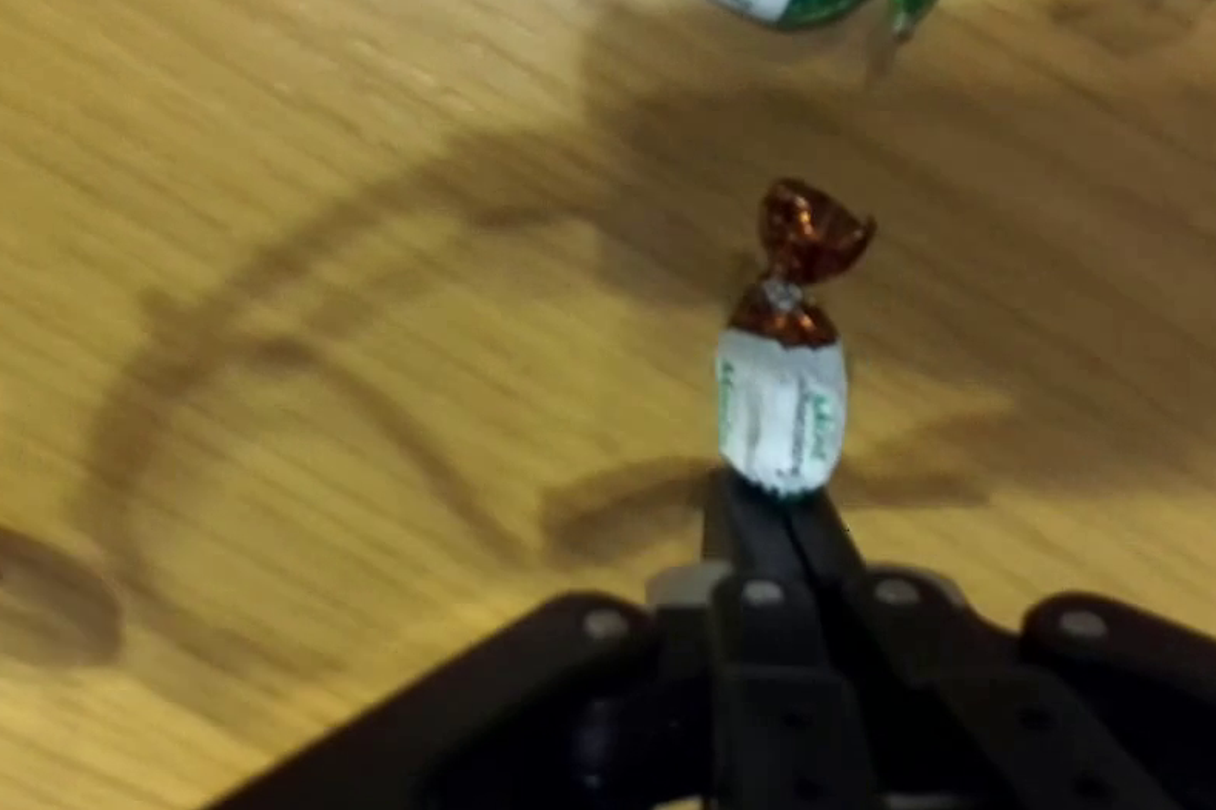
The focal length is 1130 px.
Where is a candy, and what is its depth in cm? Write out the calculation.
Location: (782, 367)
Opposite edges: (766, 490), (811, 187)
Apparent size = √((811 − 766)² + (490 − 187)²) = 306 px
Real size ≈ 4.4 cm
Distance = focal length × real size ÷ apparent size = 1130 × 4.4 ÷ 306 = 16.2 cm
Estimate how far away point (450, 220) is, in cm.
18.2
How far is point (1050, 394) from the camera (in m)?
0.179
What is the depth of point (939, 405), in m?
0.183
